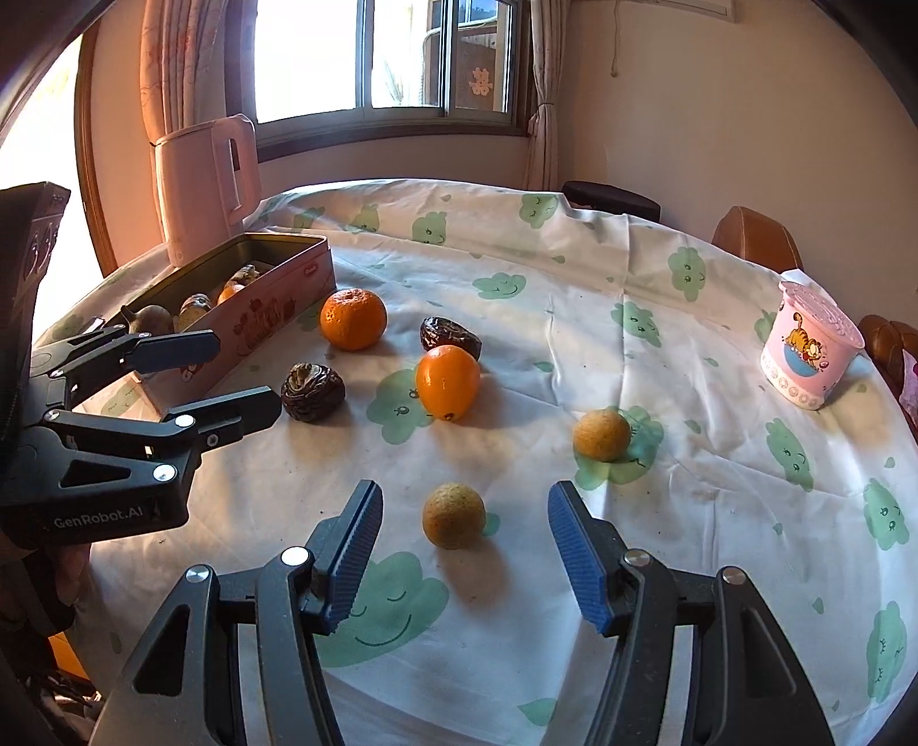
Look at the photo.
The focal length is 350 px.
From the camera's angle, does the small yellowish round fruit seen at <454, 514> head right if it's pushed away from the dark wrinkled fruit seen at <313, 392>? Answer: yes
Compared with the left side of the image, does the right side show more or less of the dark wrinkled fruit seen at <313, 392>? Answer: less
